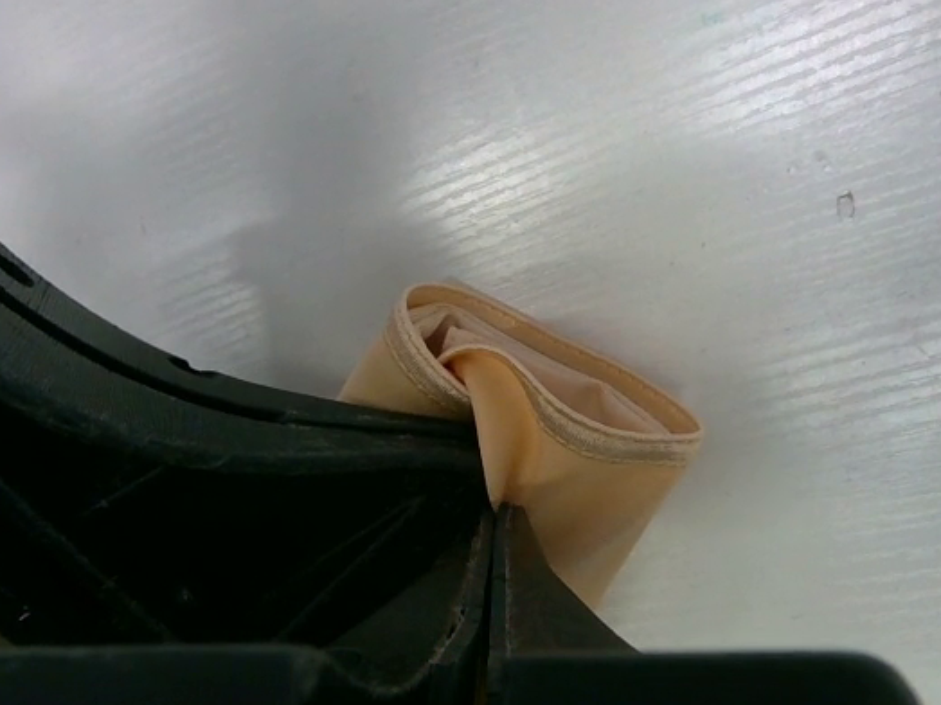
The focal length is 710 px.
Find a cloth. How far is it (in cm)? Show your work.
Location: (585, 445)
Endpoints: (379, 336), (652, 515)
Span in pixels = √((652 - 379)² + (515 - 336)²) = 326 px
Physical span ≈ 7.0 cm
Depth = focal length × physical span / span in pixels = 710 × 7.0 / 326 = 15.2 cm
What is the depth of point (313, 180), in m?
0.165
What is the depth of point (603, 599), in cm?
18.4
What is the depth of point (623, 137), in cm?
14.7
